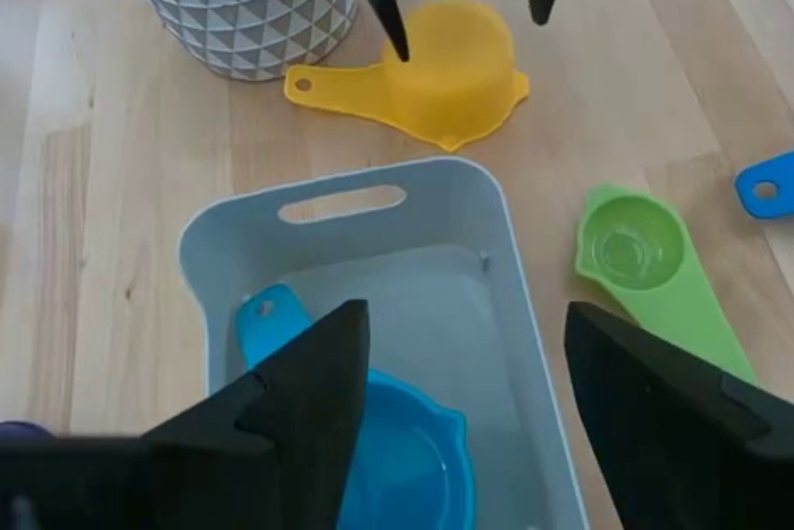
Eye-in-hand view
- If the photo were rotated a quarter turn clockwise, would the green cup at <650, 268> end up nearer the bottom or top?
- bottom
- Going sideways from the left border of the picture to the green cup at <650, 268>, would the path cross the teal cup at <387, 446>'s horizontal position?
- yes
- With image rows numbered from the top starting at zero, is the row number of the teal cup at <387, 446> smaller than that of the green cup at <650, 268>?
- no
